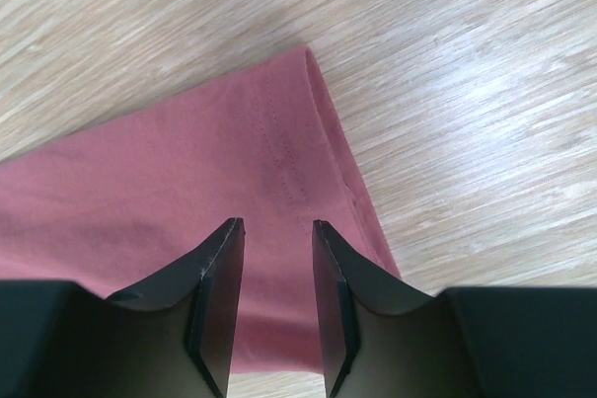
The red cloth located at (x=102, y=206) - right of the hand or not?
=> No
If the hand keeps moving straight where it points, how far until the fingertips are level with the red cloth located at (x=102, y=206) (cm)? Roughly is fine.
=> Approx. 4 cm.
